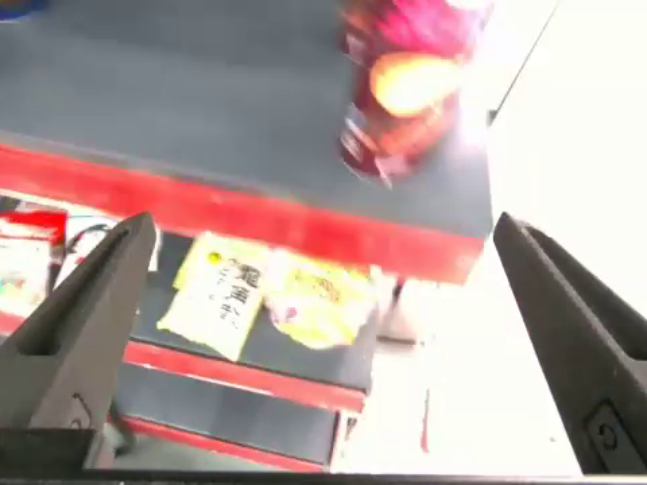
### By how much does the camera's distance to the point at column 438, row 431 exceed its distance to the point at column 604, row 317?
~1108 millimeters

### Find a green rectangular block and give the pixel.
Not in the image

### At which pixel can you see the maroon can, and how far away, in mm?
column 411, row 81, 254 millimeters

